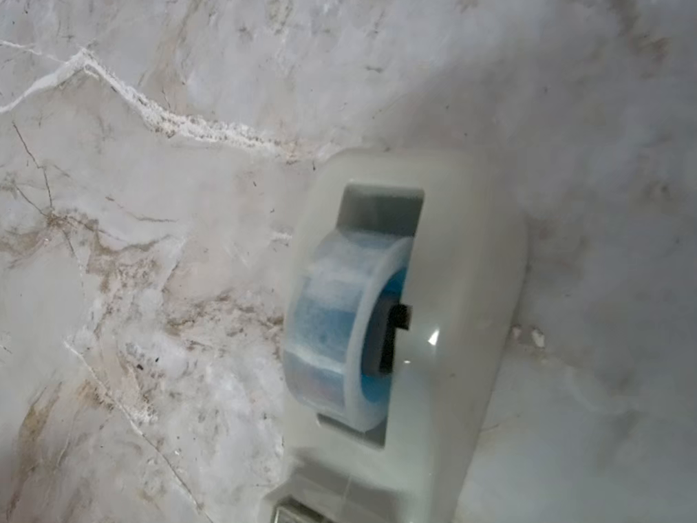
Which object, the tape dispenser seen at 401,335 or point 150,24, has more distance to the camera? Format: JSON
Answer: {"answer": "point 150,24"}
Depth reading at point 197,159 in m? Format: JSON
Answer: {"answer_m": 0.227}
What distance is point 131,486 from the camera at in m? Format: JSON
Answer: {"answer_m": 0.211}
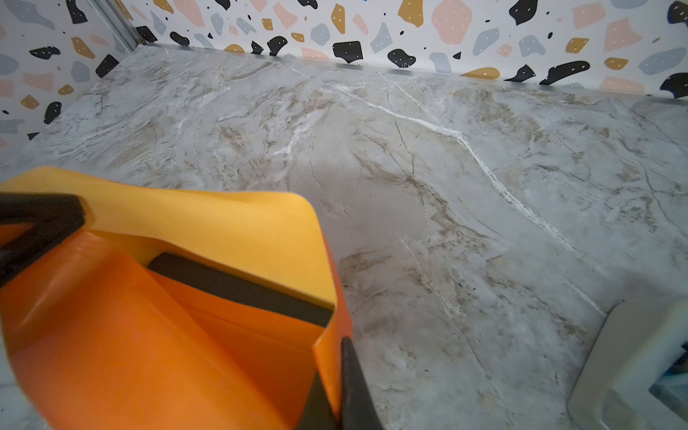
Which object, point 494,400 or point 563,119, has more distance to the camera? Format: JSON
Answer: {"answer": "point 563,119"}
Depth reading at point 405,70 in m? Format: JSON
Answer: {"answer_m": 0.435}
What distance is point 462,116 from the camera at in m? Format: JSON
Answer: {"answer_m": 0.349}
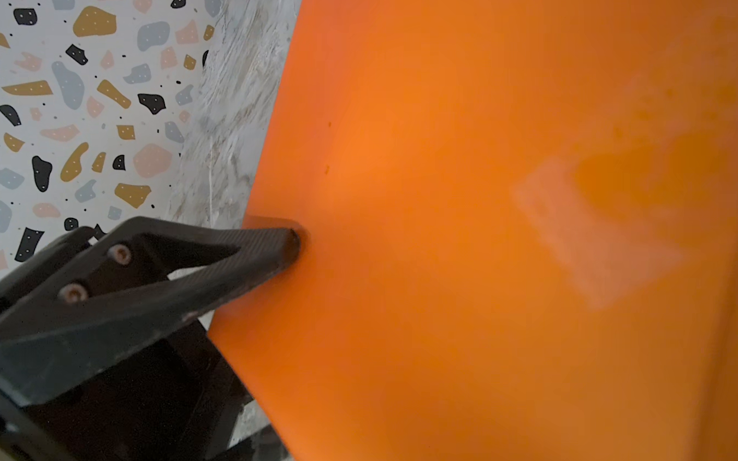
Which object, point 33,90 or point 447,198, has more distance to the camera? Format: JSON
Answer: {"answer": "point 33,90"}
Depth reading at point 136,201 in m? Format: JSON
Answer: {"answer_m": 0.605}
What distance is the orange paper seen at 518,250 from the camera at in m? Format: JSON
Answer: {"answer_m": 0.059}
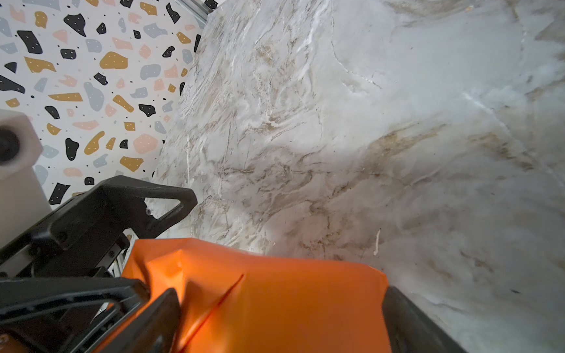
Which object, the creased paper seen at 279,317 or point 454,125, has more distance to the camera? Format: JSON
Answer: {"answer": "point 454,125"}
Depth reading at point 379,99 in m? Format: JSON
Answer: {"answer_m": 0.197}
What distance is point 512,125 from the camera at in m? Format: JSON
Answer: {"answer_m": 0.133}
